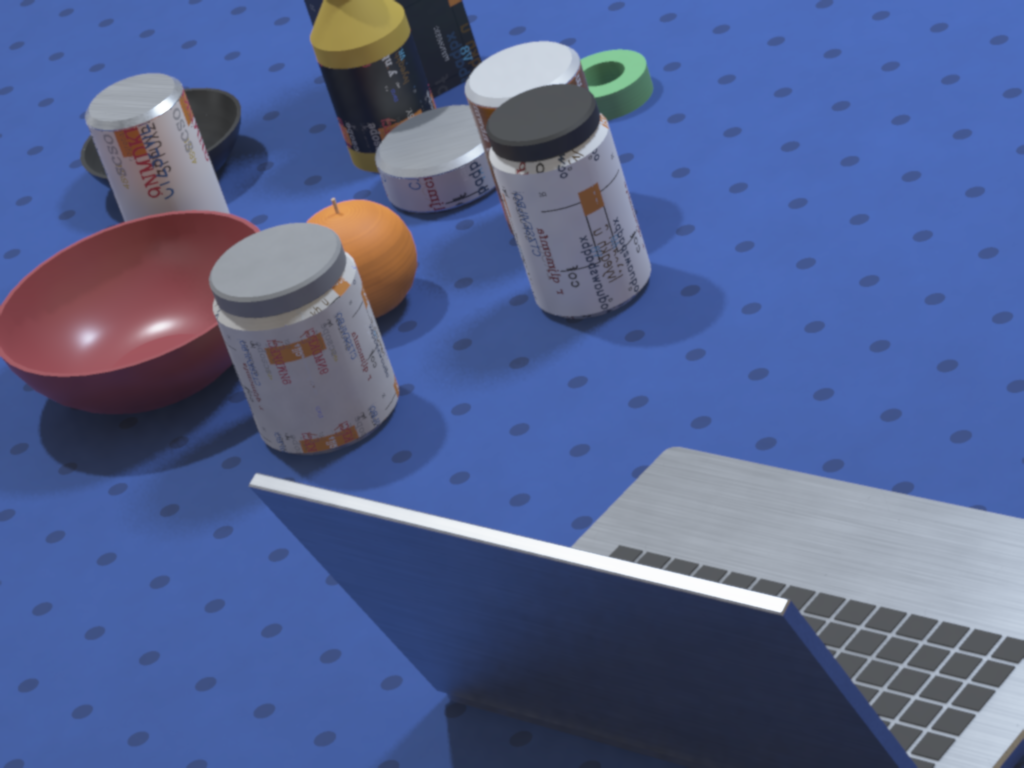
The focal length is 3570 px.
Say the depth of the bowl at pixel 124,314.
2.29 m
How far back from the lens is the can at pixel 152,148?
2.28 m
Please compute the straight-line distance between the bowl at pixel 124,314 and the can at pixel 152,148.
0.11 m
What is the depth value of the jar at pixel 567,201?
2.11 m
